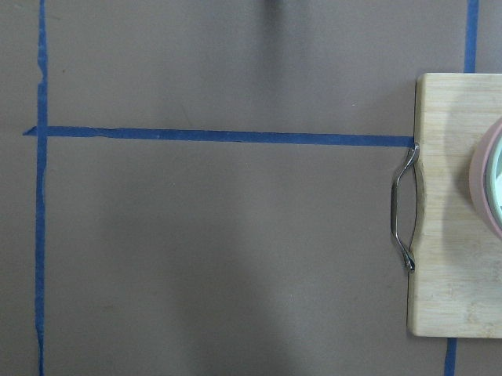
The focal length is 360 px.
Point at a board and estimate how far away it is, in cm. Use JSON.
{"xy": [456, 282], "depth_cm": 32.9}
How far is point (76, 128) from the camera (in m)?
0.350
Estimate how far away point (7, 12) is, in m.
0.347
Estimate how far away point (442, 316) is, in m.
0.331
